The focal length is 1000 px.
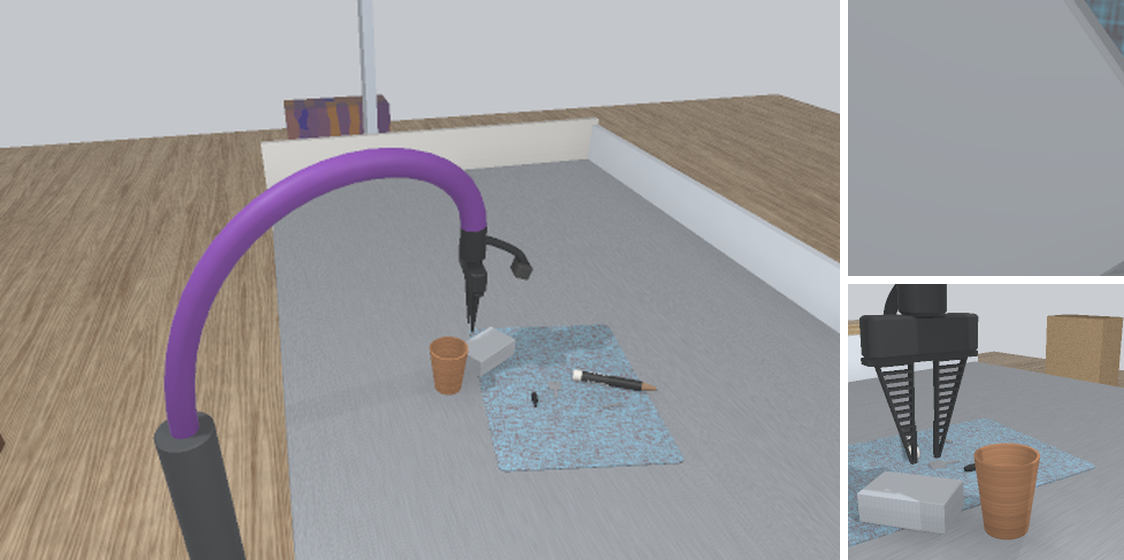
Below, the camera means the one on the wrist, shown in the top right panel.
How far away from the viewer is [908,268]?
0.163 m

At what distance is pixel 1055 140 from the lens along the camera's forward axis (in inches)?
6.13

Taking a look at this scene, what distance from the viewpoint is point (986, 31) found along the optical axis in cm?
14.9

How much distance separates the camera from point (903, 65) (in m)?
0.151
